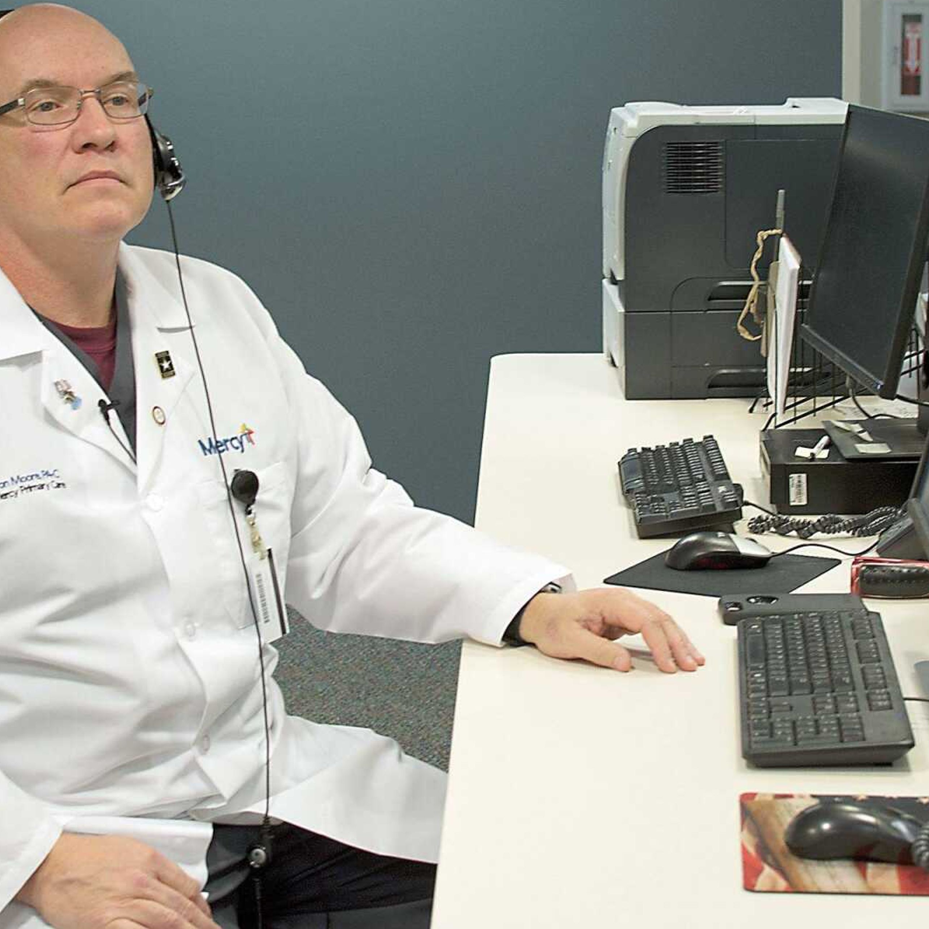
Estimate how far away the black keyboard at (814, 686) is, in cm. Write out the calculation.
Edges: (738, 693), (903, 694)
True span ≈ 14.9 cm
Span in pixels = √((903 - 738)² + (694 - 693)²) = 165 px
Focal length ≈ 1590 px
Depth = focal length × true span / span in pixels = 1590 × 14.9 / 165 = 143.6 cm
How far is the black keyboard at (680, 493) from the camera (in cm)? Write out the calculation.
Edges: (627, 506), (741, 487)
True span ≈ 15.6 cm
Span in pixels = √((741 - 627)² + (506 - 487)²) = 116 px
Depth = focal length × true span / span in pixels = 1590 × 15.6 / 116 = 213.8 cm
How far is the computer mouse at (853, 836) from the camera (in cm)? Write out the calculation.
Edges: (786, 829), (918, 835)
True span ≈ 9.8 cm
Span in pixels = √((918 - 786)² + (835 - 829)²) = 132 px
Depth = focal length × true span / span in pixels = 1590 × 9.8 / 132 = 118.0 cm
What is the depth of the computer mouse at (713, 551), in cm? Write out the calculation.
Edges: (665, 554), (774, 554)
True span ≈ 12.9 cm
Span in pixels = 774 - 665 = 109 px
Depth = focal length × true span / span in pixels = 1590 × 12.9 / 109 = 188.2 cm
